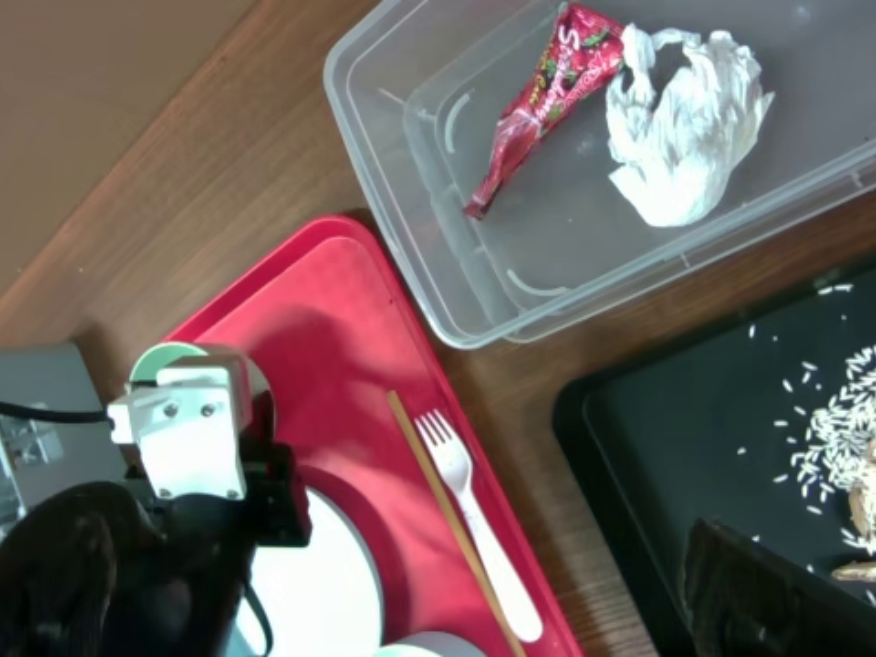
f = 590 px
**In this image, would the red tray at (314,311) be right or left of the red wrapper?**
left

**Is the large round white plate at (314,583) close enough for the gripper's fingertips, given they can travel 550 mm at most?**
Yes.

**Is the white napkin at (679,145) situated farther than 590 mm from the tips of the gripper's fingers, straight-line?**
No.

